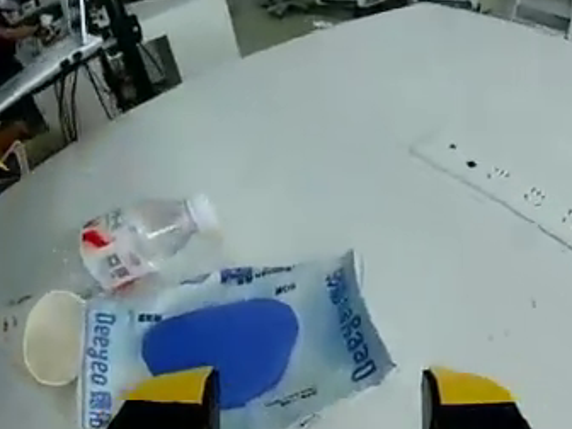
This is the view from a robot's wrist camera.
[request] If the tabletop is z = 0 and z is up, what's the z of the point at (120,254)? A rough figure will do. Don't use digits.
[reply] four centimetres
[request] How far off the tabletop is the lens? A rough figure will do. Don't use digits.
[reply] twenty-one centimetres
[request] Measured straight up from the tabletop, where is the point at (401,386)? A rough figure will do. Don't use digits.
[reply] zero centimetres
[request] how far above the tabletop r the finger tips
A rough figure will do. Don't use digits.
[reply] eight centimetres
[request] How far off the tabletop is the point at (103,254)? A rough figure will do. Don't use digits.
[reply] four centimetres
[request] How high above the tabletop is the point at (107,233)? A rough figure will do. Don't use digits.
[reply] five centimetres
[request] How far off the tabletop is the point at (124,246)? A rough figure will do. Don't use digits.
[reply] four centimetres
